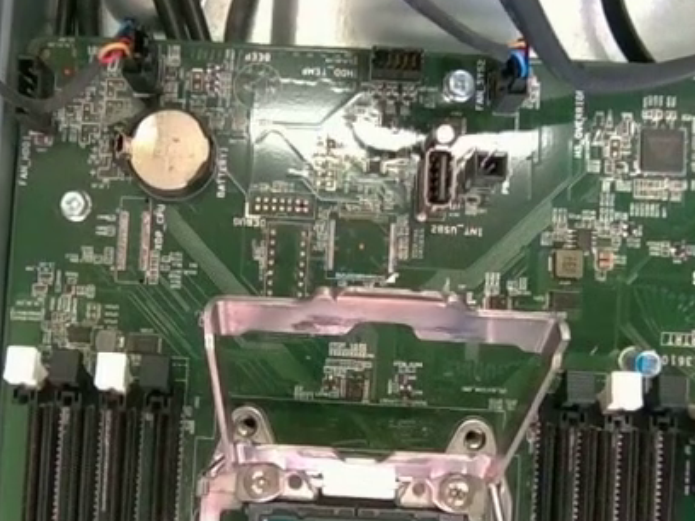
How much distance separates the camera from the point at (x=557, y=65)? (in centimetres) 15.4 centimetres.
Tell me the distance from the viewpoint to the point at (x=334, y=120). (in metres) 0.175 metres.
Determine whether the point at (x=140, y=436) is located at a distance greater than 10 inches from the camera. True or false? False.
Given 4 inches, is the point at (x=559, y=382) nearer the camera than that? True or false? False.
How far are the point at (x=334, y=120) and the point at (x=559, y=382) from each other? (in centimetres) 8.7 centimetres.
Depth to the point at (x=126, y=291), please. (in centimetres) 16.7 centimetres.
